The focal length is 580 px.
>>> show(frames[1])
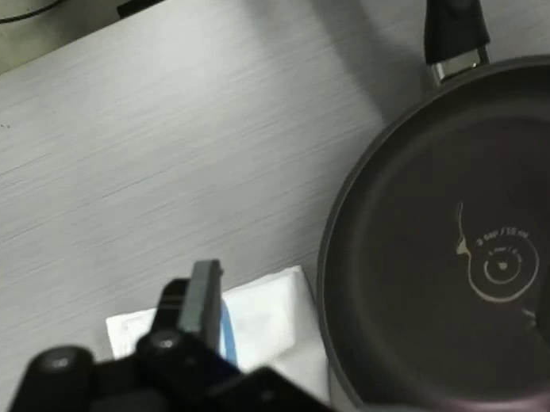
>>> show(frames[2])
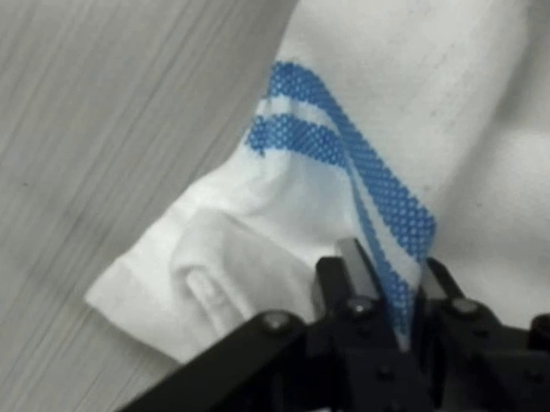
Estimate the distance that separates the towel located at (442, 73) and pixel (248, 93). approx 5.7cm
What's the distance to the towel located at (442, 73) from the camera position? Roughly 14.5cm.
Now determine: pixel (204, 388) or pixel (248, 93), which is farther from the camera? That's pixel (248, 93).
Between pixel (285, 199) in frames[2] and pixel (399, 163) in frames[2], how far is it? The distance is about 3.6cm.
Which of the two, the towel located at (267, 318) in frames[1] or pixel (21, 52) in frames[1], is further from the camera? It would be pixel (21, 52) in frames[1].
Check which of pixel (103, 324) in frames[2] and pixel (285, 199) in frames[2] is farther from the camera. That would be pixel (103, 324) in frames[2].
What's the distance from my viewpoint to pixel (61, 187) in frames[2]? 18.6cm.
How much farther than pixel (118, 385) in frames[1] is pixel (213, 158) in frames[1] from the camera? Looks like 33.2cm.
